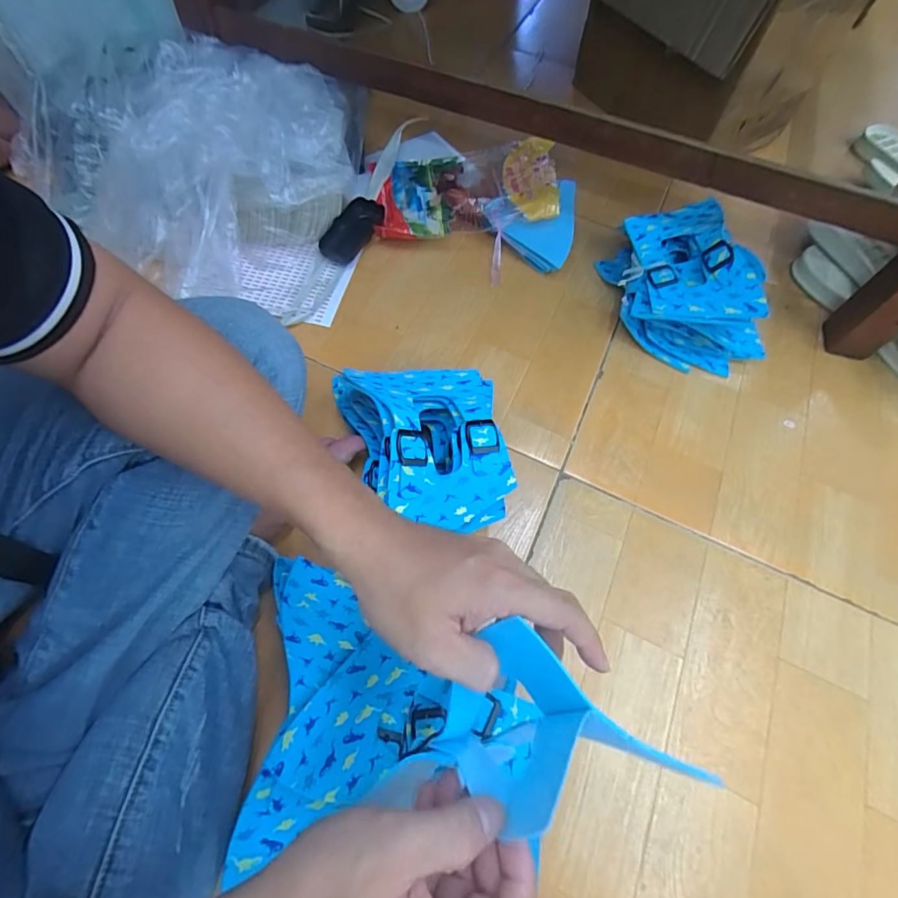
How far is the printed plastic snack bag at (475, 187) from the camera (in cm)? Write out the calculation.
Opposite edges: (374, 200), (556, 172)
True size ≈ 26.9 cm
Apparent size = √((556 - 374)² + (200 - 172)²) = 184 px
Focal length ≈ 480 px
Distance = focal length × true size / apparent size = 480 × 26.9 / 184 = 70.2 cm
